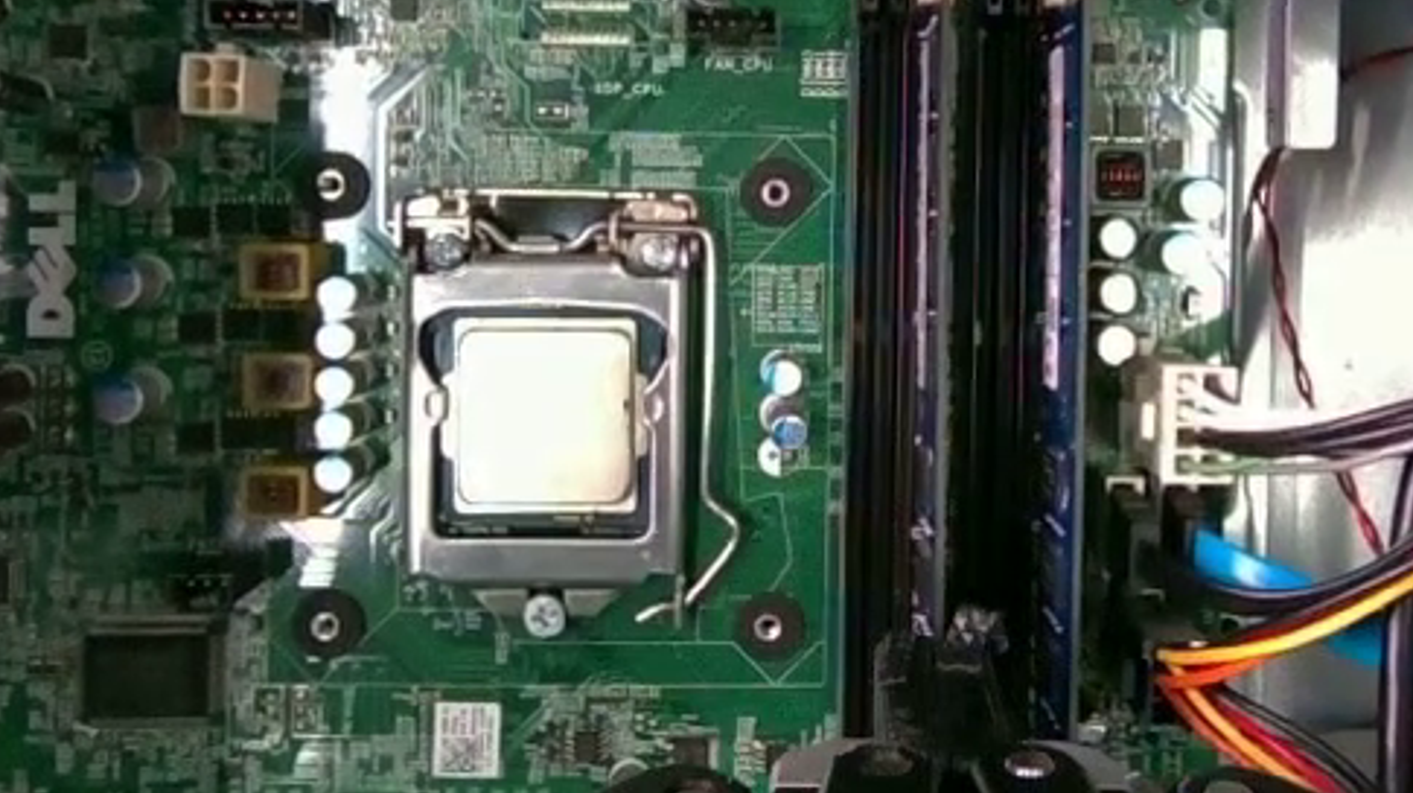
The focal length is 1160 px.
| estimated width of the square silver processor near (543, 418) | 31 millimeters |
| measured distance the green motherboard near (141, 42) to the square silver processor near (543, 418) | 93 millimeters |
